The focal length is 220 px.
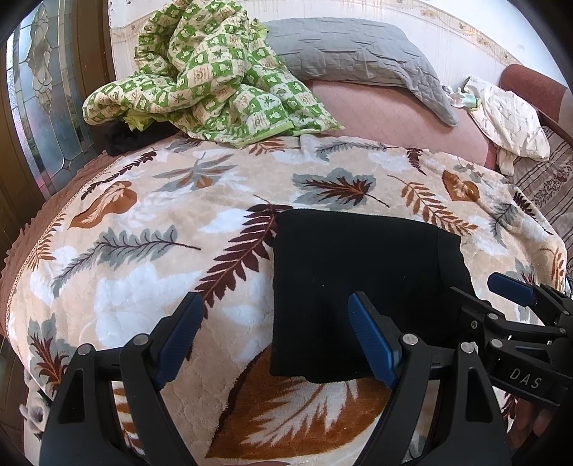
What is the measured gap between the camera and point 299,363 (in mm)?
121

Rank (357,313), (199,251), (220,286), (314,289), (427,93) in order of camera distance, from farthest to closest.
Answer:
(427,93) → (199,251) → (220,286) → (314,289) → (357,313)

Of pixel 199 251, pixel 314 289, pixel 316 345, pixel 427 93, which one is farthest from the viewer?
pixel 427 93

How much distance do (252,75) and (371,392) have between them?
1.957 feet

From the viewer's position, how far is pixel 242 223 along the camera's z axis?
271 millimetres

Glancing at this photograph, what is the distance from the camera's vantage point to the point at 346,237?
0.603 feet

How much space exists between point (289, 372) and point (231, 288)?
108mm

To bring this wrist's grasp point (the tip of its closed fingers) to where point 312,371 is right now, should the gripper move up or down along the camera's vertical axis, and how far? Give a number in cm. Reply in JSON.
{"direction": "down", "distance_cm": 5.1}

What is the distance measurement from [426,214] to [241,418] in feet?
1.207

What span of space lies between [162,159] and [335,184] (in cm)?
36.5

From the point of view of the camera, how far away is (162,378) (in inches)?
2.31

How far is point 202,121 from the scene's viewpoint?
450mm

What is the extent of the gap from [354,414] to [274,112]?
0.508 meters

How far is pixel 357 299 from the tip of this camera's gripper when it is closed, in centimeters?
5.0

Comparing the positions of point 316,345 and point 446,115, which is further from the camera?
point 446,115

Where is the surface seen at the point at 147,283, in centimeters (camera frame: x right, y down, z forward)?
(-13.5, 5.2, 20.1)

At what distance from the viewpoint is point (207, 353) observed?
0.158 meters

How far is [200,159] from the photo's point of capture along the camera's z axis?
1.323ft

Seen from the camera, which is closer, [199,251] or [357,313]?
[357,313]

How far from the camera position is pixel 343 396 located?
13.1cm

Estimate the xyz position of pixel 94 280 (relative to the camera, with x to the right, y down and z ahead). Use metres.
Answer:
(-0.209, 0.053, 0.188)

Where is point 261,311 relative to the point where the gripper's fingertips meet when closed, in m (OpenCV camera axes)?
(-0.013, 0.034, 0.060)

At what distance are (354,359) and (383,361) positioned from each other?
0.062 meters

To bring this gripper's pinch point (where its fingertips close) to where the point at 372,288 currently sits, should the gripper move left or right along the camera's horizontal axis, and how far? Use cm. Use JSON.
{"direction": "right", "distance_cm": 7.7}

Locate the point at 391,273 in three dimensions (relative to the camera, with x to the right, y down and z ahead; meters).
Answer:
(0.099, 0.033, 0.167)

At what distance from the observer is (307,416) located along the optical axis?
0.121 meters

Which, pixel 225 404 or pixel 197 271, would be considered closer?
pixel 225 404
